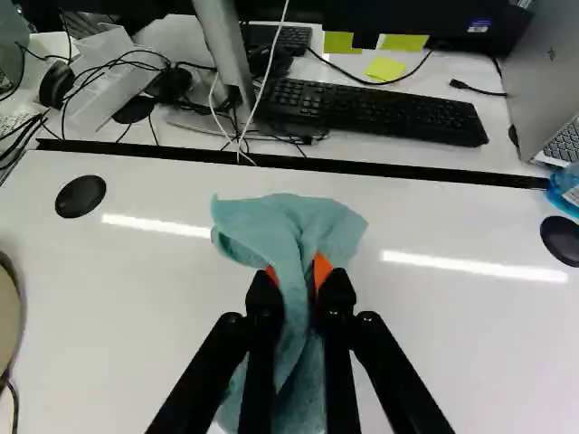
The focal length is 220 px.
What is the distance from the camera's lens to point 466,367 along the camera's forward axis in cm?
26.8

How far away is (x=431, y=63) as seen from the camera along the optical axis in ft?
1.738

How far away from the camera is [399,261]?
32.8 cm

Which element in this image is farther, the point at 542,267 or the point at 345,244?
the point at 542,267

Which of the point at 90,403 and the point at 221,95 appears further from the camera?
the point at 221,95

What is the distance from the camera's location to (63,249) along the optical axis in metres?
0.337

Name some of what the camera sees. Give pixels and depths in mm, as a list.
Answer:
- green towel (288, 222): 152 mm
- white table (136, 307): 300 mm

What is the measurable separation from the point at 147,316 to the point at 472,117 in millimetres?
661

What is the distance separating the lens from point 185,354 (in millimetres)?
276

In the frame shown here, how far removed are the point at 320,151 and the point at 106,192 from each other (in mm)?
397

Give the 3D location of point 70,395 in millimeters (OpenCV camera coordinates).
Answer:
(-284, 213, 253)

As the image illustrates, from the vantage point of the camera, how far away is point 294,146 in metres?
0.419

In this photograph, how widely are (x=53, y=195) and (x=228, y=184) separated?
31.8 cm

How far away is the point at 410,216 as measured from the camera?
14.17 inches

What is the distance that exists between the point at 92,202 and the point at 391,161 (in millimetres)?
540

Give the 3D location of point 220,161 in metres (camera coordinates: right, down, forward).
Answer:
(-0.150, -0.124, 0.418)

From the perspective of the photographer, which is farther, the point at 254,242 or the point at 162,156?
the point at 162,156

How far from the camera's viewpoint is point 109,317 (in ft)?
0.966
